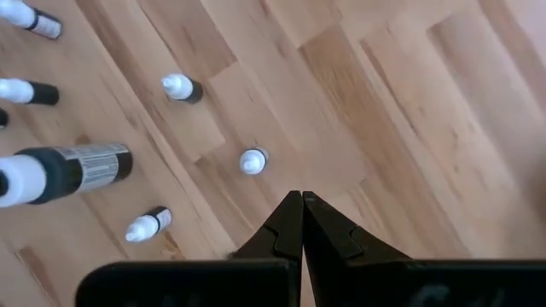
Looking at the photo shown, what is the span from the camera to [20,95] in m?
0.204

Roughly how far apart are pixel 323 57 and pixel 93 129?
0.205 metres

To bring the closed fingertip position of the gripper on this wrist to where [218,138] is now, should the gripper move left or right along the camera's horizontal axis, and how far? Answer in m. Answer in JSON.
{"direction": "left", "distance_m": 0.060}

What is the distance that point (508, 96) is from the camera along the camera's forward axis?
0.213 meters

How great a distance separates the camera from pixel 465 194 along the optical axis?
22.2 centimetres

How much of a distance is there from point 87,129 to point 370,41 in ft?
0.816

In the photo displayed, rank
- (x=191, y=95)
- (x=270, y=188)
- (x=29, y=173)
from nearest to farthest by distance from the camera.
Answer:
(x=29, y=173)
(x=191, y=95)
(x=270, y=188)

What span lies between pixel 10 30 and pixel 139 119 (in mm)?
133

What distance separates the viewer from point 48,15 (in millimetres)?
218

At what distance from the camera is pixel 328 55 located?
0.219 metres

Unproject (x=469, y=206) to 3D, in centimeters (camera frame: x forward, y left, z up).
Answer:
(22.2, -15.6, -4.3)

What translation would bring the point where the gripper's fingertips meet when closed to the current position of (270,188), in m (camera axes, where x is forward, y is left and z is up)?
(0.123, 0.016, -0.010)

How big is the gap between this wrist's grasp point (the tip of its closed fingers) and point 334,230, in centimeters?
3.8

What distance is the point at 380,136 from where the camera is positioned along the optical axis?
22.2cm

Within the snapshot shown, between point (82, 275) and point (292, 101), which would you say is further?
point (82, 275)

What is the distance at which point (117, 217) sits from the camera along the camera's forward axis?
24.3 cm

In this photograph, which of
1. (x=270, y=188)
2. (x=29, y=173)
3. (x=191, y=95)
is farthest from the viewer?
(x=270, y=188)

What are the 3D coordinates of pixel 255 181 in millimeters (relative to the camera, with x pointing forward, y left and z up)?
(232, 18, -22)

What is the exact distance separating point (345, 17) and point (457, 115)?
11.8 centimetres

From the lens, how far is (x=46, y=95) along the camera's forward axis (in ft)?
0.731

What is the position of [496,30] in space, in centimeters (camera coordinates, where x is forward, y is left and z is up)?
(21.0, -16.9, 9.5)

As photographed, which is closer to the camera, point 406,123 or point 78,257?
point 406,123

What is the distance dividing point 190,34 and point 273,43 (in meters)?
0.069

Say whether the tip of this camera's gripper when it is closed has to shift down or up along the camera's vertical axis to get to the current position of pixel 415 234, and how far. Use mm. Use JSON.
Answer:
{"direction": "down", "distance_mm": 47}

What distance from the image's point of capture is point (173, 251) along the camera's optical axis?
0.242 meters

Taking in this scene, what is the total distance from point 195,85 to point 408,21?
173 mm
